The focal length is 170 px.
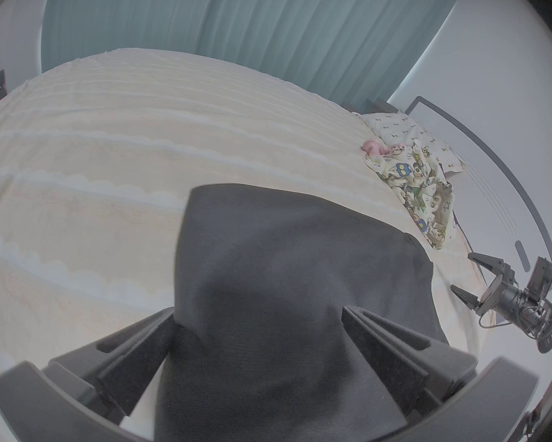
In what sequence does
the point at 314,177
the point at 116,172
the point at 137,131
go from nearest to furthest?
1. the point at 116,172
2. the point at 137,131
3. the point at 314,177

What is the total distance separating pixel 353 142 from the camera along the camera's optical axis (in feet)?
1.592

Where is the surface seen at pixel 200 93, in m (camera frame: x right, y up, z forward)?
(-0.147, 0.258, 0.277)

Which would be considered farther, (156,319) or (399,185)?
(399,185)

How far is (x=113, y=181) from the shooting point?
0.107 m

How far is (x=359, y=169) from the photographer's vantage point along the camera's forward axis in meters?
0.347

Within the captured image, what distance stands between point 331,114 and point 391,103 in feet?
3.732

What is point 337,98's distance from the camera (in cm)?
129.0

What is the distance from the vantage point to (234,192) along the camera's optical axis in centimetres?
14.4

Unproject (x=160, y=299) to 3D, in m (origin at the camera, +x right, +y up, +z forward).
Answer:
(-0.068, -0.046, 0.082)

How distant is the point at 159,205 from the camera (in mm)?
116

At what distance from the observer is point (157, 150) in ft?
0.477

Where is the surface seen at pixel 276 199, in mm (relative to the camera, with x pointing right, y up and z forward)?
(1, 20, 158)

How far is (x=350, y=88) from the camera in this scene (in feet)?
3.982

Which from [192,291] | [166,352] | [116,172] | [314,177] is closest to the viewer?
[166,352]

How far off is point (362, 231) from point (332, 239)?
5.3 centimetres

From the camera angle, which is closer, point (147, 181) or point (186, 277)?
point (186, 277)

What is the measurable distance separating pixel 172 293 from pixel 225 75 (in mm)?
667

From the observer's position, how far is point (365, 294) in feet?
0.444

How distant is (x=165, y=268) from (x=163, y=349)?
49 mm

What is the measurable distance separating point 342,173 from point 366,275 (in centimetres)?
19.7

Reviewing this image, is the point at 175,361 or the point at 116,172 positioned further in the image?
the point at 116,172

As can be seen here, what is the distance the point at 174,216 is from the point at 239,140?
14.6 cm
